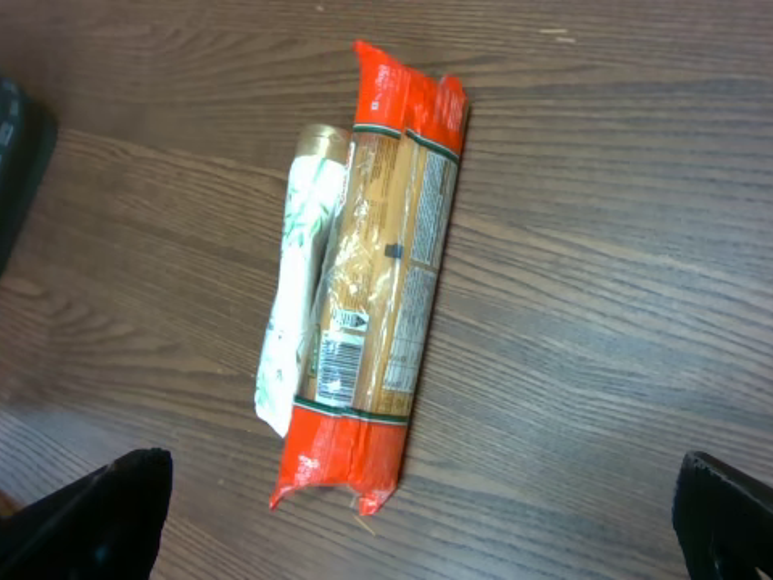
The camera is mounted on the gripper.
[INFO] gap fingertips the white label at (x=414, y=311): 25.0 cm.
[INFO] the barcode at (x=338, y=345) forward offset from the fingertips along the gripper's axis: 20.6 cm.
[INFO] distance, fingertips to the pasta packet at (x=379, y=281): 24.1 cm.
[INFO] the barcode at (x=338, y=345) horizontal offset from tool tip: Left: 5.0 cm.
